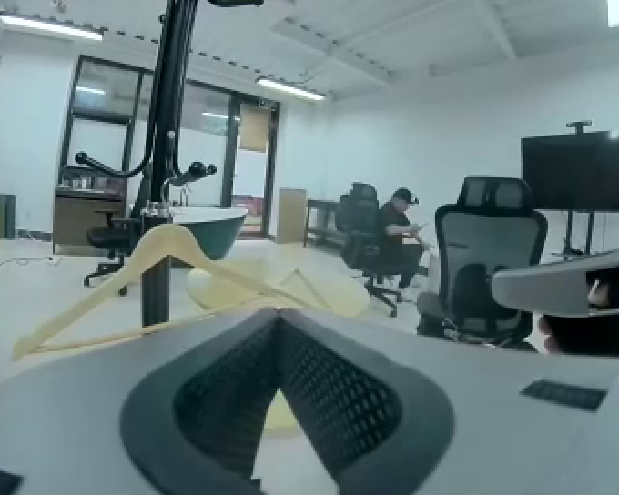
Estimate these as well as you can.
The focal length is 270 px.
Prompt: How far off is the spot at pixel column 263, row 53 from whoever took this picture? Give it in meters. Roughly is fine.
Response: 4.0

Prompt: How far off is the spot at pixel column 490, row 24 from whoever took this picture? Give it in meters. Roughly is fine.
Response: 2.3

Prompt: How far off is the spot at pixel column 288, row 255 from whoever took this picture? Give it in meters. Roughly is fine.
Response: 5.4

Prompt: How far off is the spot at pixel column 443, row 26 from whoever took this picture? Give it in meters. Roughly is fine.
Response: 2.8

